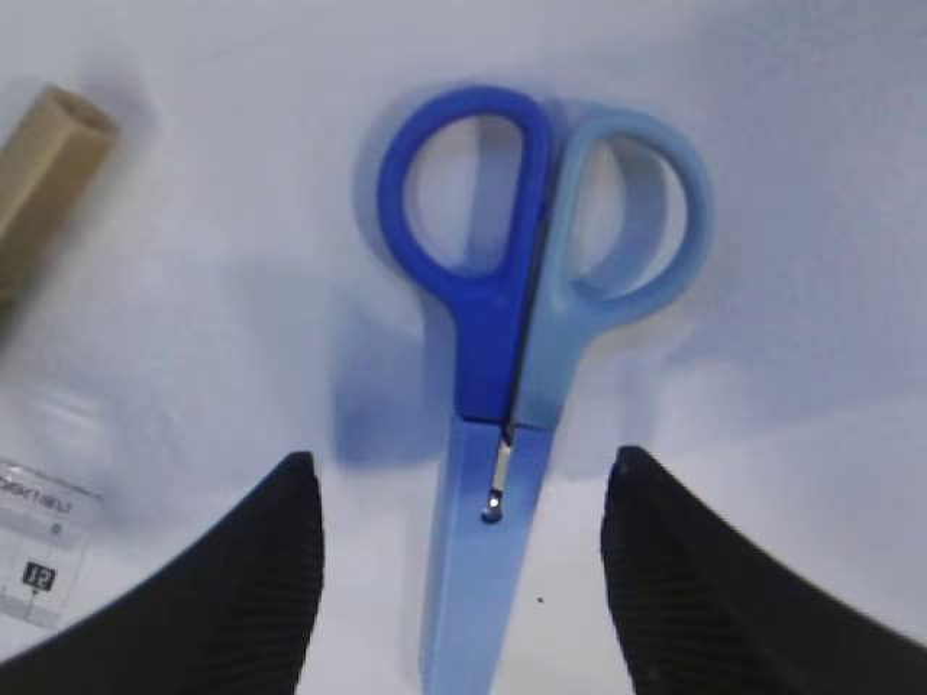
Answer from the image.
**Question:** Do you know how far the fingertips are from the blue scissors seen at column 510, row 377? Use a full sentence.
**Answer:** From the fingertips, the distance to the blue scissors seen at column 510, row 377 comes to 18 mm.

